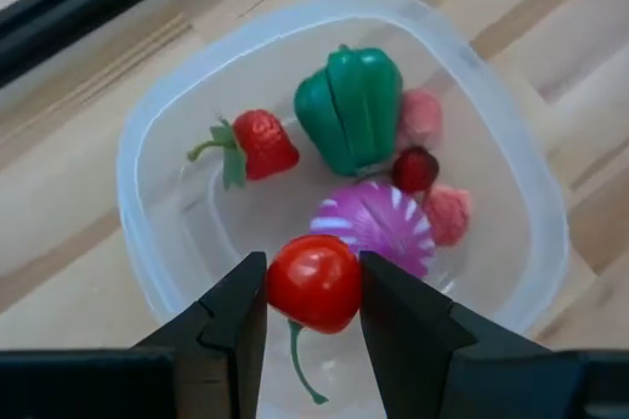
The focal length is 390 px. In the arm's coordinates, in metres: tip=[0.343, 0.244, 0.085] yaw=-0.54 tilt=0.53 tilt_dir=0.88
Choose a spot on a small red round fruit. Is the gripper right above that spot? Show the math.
Small red round fruit: at (313, 283)
Going straight down, the gripper lands at: (320, 272)
Gap right in the image ≈ -0.004 m
Gap up in the image ≈ -0.003 m
Image right, in the arm's axes = (cos(yaw), sin(yaw)) = (cos(-0.54), sin(-0.54)) = (0.858, -0.514)
Image up, in the arm's axes = (-sin(yaw), cos(yaw)) = (0.514, 0.858)
Move = gap right × image right + gap up × image up = -0.004 × (0.858, -0.514) + (-0.003) × (0.514, 0.858) = (-0.005, -0.001) m
Target = tip + move = (0.343, 0.244) + (-0.005, -0.001) = (0.338, 0.243) m
Length of the move = √((-0.005)² + (-0.001)²) = 0.005 m
Lined up (within 0.02 m)? 0.005 < 0.02, so yes
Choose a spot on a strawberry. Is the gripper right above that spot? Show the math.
Strawberry: at (259, 146)
Going straight down, the gripper lands at: (320, 272)
Gap right in the image ≈ -0.017 m
Gap up in the image ≈ 0.055 m
Image right, in the arm's axes = (cos(yaw), sin(yaw)) = (cos(-0.54), sin(-0.54)) = (0.858, -0.514)
Image up, in the arm's axes = (-sin(yaw), cos(yaw)) = (0.514, 0.858)
Move = gap right × image right + gap up × image up = -0.017 × (0.858, -0.514) + 0.055 × (0.514, 0.858) = (0.014, 0.056) m
Target = tip + move = (0.343, 0.244) + (0.014, 0.056) = (0.357, 0.300) m
Length of the move = √(0.014² + 0.056²) = 0.058 m
Lined up (within 0.02 m)? 0.058 ≥ 0.02, so no
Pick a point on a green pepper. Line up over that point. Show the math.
Green pepper: at (352, 103)
Going straight down, the gripper lands at: (320, 272)
Gap right in the image ≈ 0.022 m
Gap up in the image ≈ 0.070 m
Image right, in the arm's axes = (cos(yaw), sin(yaw)) = (cos(-0.54), sin(-0.54)) = (0.858, -0.514)
Image up, in the arm's axes = (-sin(yaw), cos(yaw)) = (0.514, 0.858)
Move = gap right × image right + gap up × image up = 0.022 × (0.858, -0.514) + 0.070 × (0.514, 0.858) = (0.055, 0.049) m
Target = tip + move = (0.343, 0.244) + (0.055, 0.049) = (0.398, 0.293) m
Length of the move = √(0.055² + 0.049²) = 0.074 m
Lined up before the move (within 0.02 m)? 0.074 ≥ 0.02, so no
